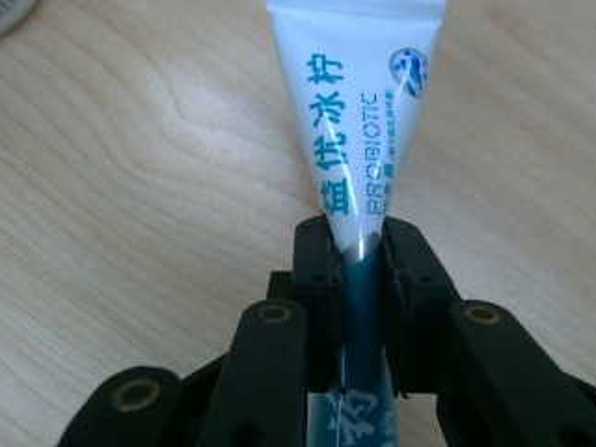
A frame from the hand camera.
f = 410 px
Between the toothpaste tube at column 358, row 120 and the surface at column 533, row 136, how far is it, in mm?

107 millimetres

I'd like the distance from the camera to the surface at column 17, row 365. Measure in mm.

149 millimetres

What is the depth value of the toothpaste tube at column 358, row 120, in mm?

82 millimetres

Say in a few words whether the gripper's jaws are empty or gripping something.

gripping something

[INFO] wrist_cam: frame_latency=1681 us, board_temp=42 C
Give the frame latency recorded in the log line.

1681 us

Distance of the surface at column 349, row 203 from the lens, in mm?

85 millimetres

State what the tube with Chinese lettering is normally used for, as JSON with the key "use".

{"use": "brushing teeth"}

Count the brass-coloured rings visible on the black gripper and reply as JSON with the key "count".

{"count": 3}

